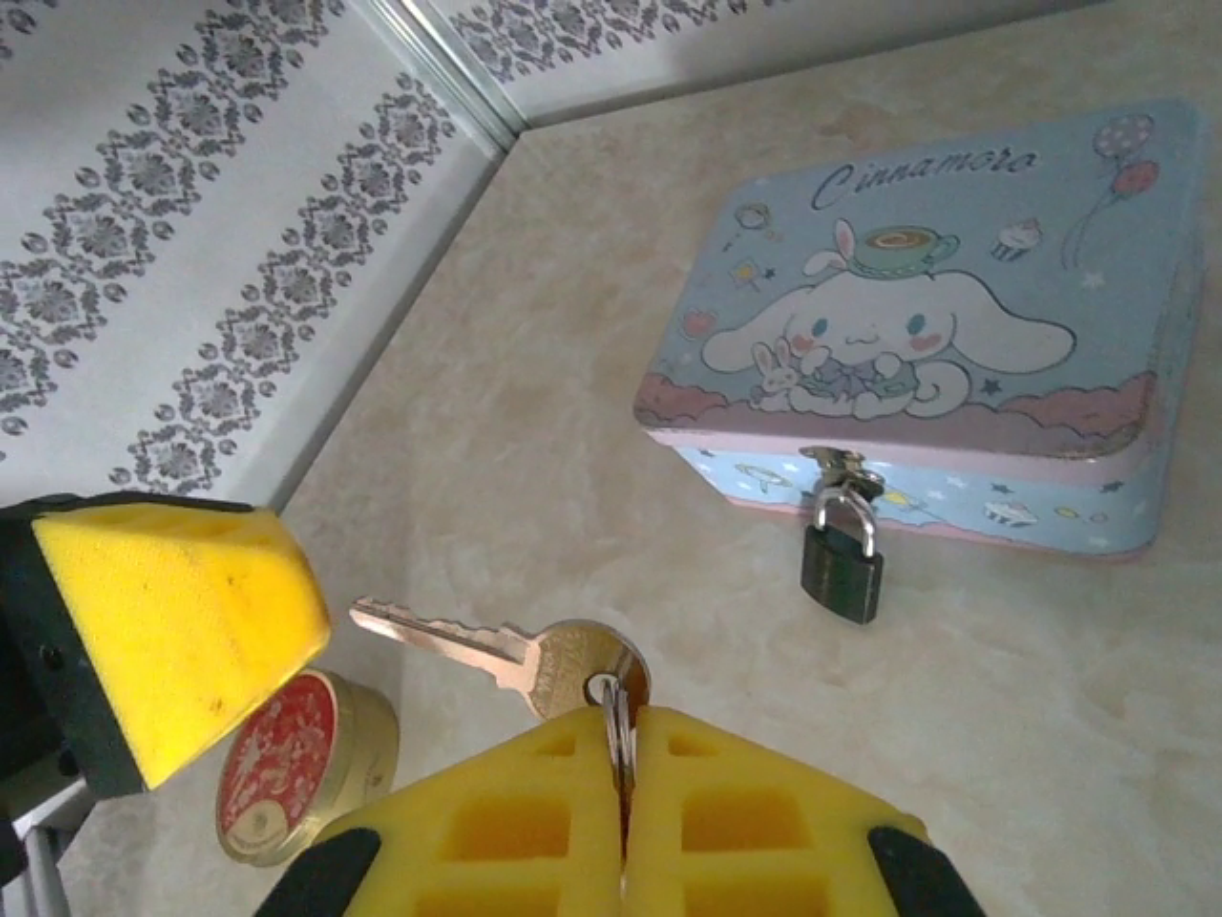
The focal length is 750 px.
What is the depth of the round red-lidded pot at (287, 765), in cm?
37.5
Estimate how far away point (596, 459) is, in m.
0.418
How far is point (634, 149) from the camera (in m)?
0.561
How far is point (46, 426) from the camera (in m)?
0.553
